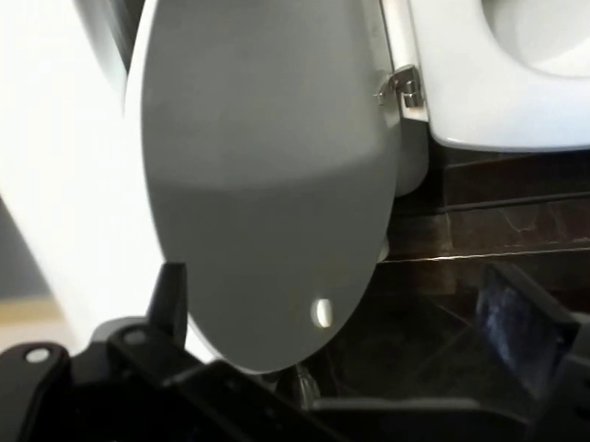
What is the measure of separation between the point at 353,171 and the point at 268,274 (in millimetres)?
176

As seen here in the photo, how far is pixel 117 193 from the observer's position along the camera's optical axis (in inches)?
9.32

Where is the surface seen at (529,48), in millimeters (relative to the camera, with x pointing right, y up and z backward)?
(278, 208, -689)

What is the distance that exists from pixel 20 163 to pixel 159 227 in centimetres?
8.3

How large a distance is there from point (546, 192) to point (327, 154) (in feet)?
1.885

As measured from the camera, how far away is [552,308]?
0.446 feet

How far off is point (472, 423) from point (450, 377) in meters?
1.160

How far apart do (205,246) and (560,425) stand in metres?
0.182

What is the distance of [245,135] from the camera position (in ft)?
0.946

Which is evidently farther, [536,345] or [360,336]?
[360,336]

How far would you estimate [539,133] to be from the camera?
59.7cm

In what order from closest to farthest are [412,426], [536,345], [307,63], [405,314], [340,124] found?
[412,426] → [536,345] → [307,63] → [340,124] → [405,314]

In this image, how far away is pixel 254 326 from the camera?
28.5 cm

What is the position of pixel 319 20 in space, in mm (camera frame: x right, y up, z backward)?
(17, 149, -407)

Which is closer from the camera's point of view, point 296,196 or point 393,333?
point 296,196

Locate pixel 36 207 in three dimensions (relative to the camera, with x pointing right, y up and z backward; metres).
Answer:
(-0.125, 0.006, -0.252)

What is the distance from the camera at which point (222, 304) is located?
25.8 centimetres

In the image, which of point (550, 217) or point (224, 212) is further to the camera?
point (550, 217)

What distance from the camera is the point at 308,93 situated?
37.7 centimetres

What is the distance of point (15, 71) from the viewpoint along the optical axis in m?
0.219

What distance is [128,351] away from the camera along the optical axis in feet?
0.353

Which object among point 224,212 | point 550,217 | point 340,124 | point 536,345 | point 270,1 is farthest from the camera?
point 550,217

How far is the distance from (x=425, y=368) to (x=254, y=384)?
3.802 ft
